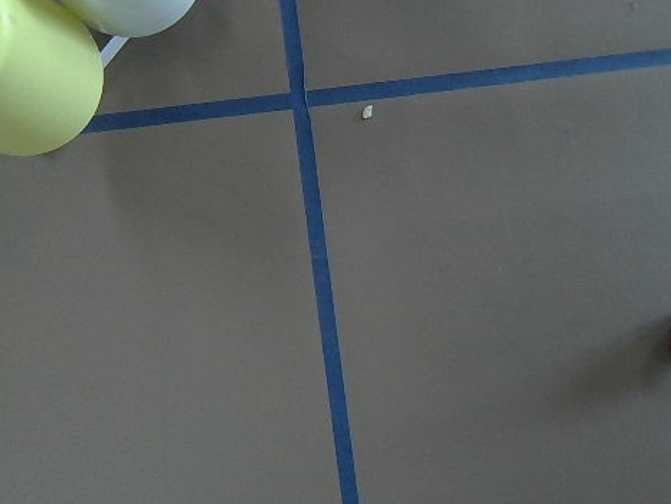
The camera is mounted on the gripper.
Operator: How far does the point at (608,128) lie from the point of view of this shot in cm? Leave out the unit.
Robot: 39.6
Operator: farther from camera: the point at (6,18) than the point at (115,186)? True or false?
Robot: false
Operator: The point at (318,424) — depth in cm? Leave out the unit.
Robot: 39.4
Operator: Find the depth of the point at (268,226). (in cm) Leave out the unit.
Robot: 39.2
Operator: From the camera, how far is the point at (252,277) in cm? Leave out the unit.
Robot: 39.2
